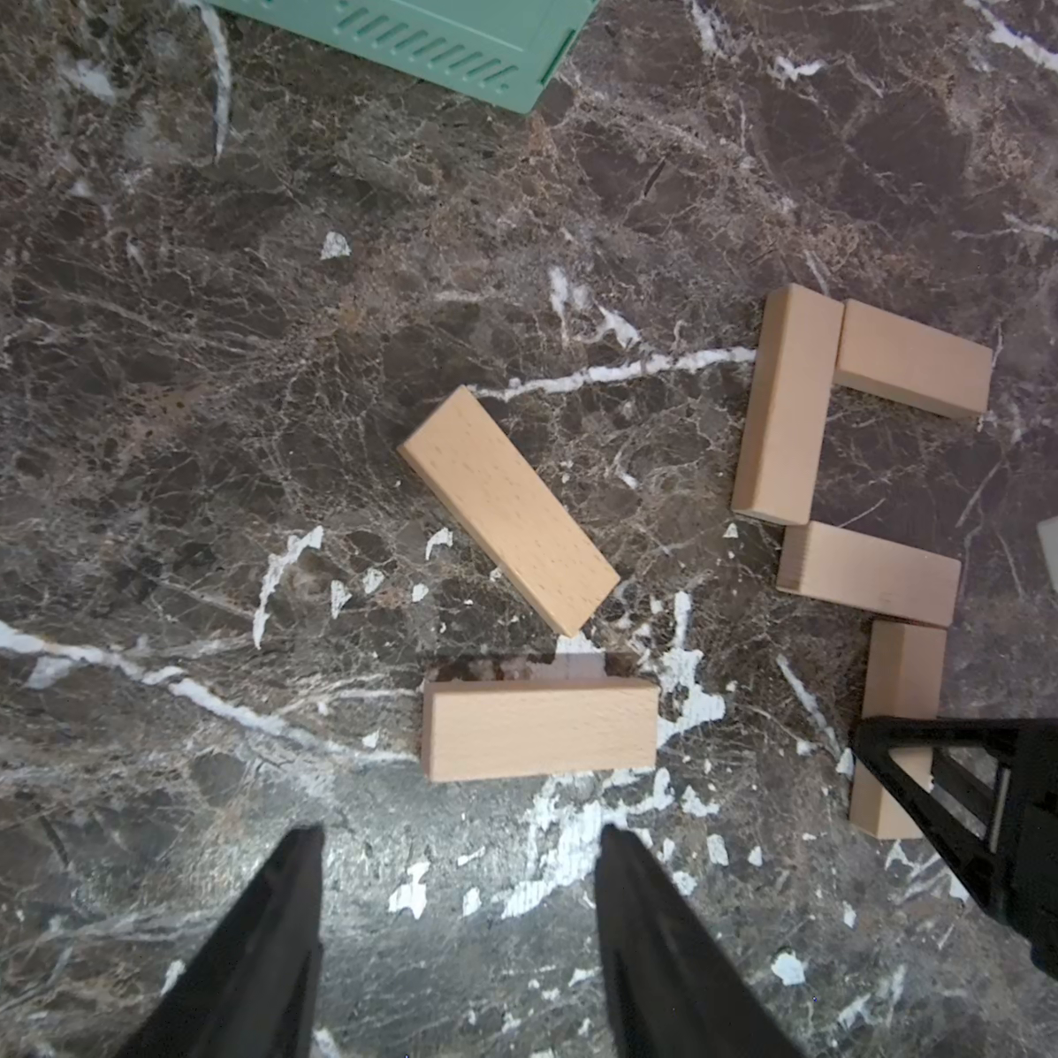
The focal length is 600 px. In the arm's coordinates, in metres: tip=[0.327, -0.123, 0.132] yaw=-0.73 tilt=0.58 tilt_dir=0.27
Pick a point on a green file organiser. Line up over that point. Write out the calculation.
Green file organiser: at (490, 47)
Where the gripper would land: (349, 687)
Error right in the image ≈ 0.041 m
Error up in the image ≈ 0.197 m
Image right, in the arm's axes = (cos(yaw), sin(yaw)) = (cos(-0.73), sin(-0.73)) = (0.745, -0.667)
Image up, in the arm's axes = (-sin(yaw), cos(yaw)) = (0.667, 0.745)
Move = error right · image right + error up · image up = 0.041 · (0.745, -0.667) + 0.197 · (0.667, 0.745) = (0.162, 0.119) m
New position = tip + move = (0.327, -0.123) + (0.162, 0.119) = (0.489, -0.004) m
Length of the move = √(0.162² + 0.119²) = 0.201 m
Lined up before the move (within 0.02 m)? 0.201 ≥ 0.02, so no
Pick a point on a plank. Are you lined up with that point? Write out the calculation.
Plank: at (460, 452)
Where the gripper would land: (349, 687)
Error right in the image ≈ 0.035 m
Error up in the image ≈ 0.076 m
Image right, in the arm's axes = (cos(yaw), sin(yaw)) = (cos(-0.73), sin(-0.73)) = (0.745, -0.667)
Image up, in the arm's axes = (-sin(yaw), cos(yaw)) = (0.667, 0.745)
Move = error right · image right + error up · image up = 0.035 · (0.745, -0.667) + 0.076 · (0.667, 0.745) = (0.077, 0.033) m
New position = tip + move = (0.327, -0.123) + (0.077, 0.033) = (0.404, -0.090) m
Length of the move = √(0.077² + 0.033²) = 0.084 m
Lined up (within 0.02 m)? 0.084 ≥ 0.02, so no
